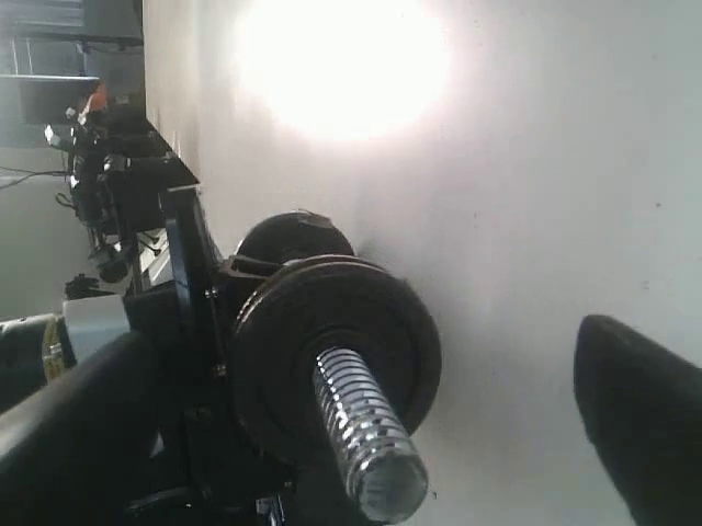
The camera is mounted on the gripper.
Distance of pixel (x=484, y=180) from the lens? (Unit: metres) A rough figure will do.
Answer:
0.25
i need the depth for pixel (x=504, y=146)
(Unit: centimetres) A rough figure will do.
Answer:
24
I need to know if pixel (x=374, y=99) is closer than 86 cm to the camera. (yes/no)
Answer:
yes
